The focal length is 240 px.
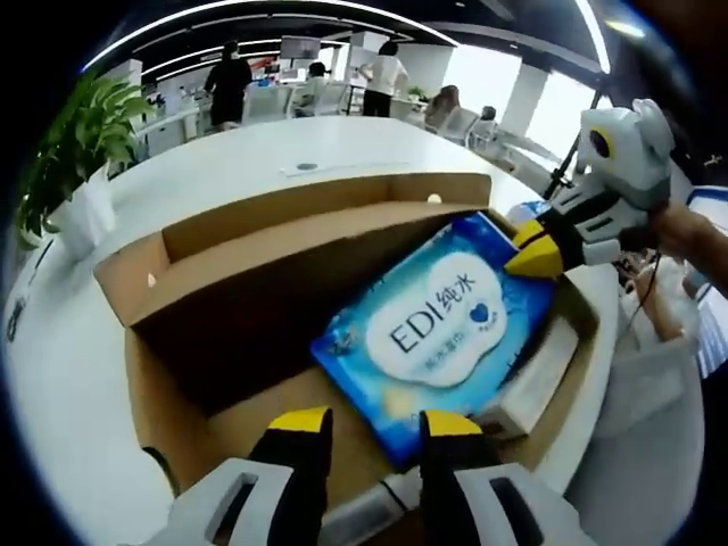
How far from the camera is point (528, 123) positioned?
2.695 m

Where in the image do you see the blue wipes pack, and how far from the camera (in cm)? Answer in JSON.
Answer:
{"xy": [438, 324], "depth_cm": 15.6}

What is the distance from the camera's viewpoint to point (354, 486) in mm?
121

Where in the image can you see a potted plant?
(75, 170)

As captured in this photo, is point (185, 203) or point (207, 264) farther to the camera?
point (185, 203)

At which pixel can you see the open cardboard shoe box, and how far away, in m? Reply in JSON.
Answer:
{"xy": [228, 267], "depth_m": 0.115}

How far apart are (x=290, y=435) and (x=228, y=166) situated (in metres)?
0.530

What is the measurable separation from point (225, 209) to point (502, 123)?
4862 mm

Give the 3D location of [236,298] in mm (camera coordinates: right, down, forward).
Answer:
(-75, 0, 112)

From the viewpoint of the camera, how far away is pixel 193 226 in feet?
0.617

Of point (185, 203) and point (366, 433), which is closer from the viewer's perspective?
point (366, 433)

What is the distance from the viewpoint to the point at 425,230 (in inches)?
6.90

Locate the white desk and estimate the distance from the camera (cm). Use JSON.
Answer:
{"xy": [286, 142], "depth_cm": 49.9}

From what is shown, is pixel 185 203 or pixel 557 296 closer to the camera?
pixel 557 296

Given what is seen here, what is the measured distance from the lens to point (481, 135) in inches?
85.15

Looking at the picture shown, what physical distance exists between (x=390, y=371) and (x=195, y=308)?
120 millimetres

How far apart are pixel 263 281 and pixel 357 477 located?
0.135 metres

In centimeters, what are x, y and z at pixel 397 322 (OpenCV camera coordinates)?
(1.4, 1.6, 15.7)

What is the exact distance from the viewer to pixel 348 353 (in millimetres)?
153

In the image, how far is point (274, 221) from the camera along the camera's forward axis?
0.795 ft

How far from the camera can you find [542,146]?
107.60 inches
